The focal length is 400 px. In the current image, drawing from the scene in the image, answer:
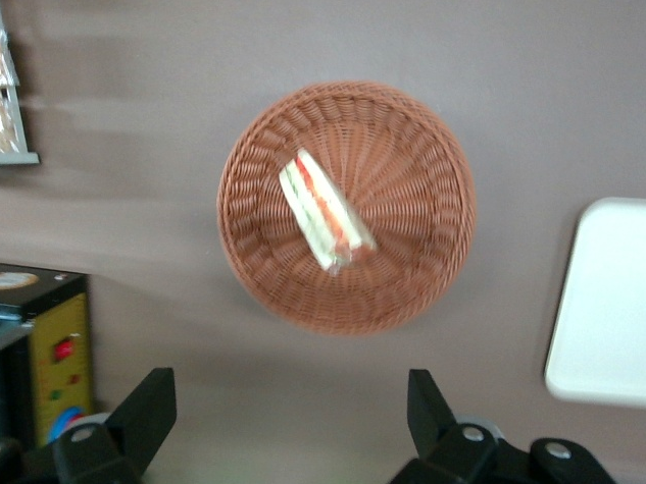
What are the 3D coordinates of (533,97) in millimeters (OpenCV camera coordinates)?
(244, -168, 458)

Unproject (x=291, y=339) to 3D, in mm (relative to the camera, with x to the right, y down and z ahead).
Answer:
(-44, 137, 550)

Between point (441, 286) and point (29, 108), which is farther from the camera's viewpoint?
point (29, 108)

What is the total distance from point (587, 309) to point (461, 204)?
0.783 feet

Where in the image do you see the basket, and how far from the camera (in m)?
[403,293], 0.487 m

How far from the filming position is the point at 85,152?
510 mm

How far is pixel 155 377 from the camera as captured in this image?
13.6cm

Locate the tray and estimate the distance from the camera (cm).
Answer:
[606,305], 50.6 cm

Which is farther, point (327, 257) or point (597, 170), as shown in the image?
point (597, 170)

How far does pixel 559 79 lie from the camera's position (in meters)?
0.452

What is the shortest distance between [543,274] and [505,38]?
0.947 feet

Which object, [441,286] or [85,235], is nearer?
[441,286]

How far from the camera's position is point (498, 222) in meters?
0.493

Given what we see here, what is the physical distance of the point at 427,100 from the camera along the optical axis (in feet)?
1.529

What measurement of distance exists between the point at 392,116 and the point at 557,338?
0.365 metres

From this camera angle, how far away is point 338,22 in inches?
17.93

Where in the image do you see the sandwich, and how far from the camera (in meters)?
(327, 213), 0.402 meters

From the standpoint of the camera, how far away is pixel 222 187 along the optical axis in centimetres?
45.5

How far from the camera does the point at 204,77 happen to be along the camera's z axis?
47.9cm

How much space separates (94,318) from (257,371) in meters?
0.247
